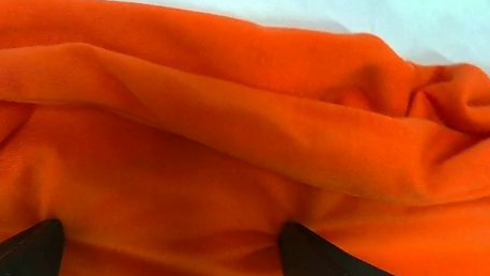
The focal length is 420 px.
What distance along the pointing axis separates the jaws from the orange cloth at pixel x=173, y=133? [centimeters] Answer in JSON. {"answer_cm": 1.3}
